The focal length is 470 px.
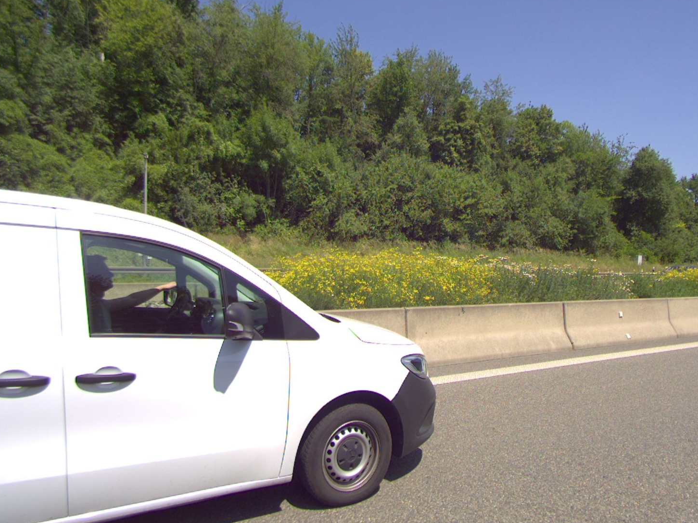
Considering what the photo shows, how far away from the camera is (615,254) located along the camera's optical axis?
49.9 m

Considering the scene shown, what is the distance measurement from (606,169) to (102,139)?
189 feet

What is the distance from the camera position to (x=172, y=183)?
3041 centimetres

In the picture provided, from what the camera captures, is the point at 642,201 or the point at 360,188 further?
the point at 642,201

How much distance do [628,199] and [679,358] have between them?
64.1 meters

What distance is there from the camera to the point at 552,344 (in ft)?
26.6

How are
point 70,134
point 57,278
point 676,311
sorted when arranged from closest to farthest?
point 57,278
point 676,311
point 70,134

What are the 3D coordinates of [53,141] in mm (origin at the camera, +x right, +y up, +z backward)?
(-19256, 7570, -31694)

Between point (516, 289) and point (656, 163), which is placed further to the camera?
point (656, 163)

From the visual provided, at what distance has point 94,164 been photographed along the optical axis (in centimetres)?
3176

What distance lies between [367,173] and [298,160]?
570cm

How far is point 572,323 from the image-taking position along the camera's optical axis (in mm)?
8592

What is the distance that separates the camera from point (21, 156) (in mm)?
28643

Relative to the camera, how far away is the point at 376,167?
3986 cm

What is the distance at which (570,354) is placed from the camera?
24.8ft

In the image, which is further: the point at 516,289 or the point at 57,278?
the point at 516,289

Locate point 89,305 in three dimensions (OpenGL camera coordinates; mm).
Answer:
(-1256, -203, -2346)

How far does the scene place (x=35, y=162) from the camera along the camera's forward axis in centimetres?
3003

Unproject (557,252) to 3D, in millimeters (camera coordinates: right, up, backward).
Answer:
(21070, 886, -46963)

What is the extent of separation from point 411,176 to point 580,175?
3148 centimetres

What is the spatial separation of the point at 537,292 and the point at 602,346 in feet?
4.70

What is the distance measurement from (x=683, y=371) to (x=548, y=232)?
43873 mm

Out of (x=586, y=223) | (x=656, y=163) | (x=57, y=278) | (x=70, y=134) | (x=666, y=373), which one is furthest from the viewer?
(x=656, y=163)
